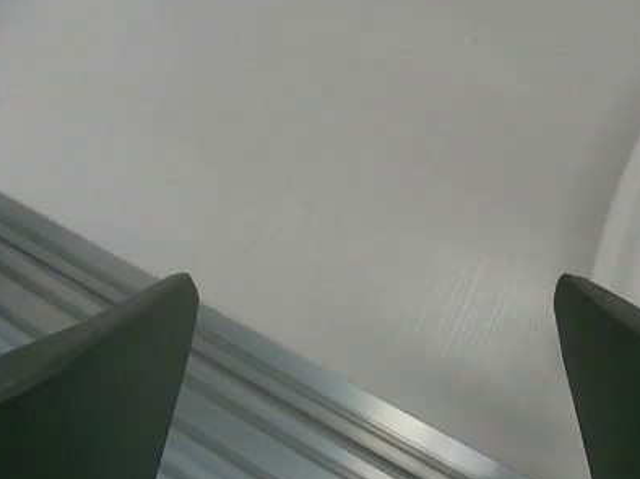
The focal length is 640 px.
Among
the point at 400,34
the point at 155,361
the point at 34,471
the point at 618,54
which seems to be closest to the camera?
the point at 34,471

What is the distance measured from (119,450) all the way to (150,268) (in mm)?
400

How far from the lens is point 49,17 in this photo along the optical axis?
1.896 feet

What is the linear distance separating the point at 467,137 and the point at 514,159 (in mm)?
37

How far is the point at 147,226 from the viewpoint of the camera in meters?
0.506

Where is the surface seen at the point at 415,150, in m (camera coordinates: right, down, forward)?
(0.068, -0.064, 0.449)

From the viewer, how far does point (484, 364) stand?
1.338ft

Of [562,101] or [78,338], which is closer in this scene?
[78,338]

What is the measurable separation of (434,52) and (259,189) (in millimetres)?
165

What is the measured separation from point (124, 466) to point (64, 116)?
49.5cm

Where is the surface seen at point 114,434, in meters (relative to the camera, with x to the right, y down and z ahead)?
(-0.034, 0.033, 0.110)

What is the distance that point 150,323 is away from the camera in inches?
4.90

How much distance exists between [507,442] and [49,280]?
1.220ft

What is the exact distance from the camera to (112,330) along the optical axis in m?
0.109

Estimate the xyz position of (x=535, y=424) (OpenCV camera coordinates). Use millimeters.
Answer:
(136, 117, 392)

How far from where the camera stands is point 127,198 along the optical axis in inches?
20.35

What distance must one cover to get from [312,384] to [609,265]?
21.9 cm

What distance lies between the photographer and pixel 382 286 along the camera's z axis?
0.439 metres

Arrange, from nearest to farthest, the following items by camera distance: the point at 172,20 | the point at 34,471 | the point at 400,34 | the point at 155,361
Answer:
the point at 34,471 < the point at 155,361 < the point at 400,34 < the point at 172,20

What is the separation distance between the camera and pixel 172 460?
46.4 cm

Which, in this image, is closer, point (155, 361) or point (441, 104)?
point (155, 361)

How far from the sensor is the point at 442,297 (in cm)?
42.4
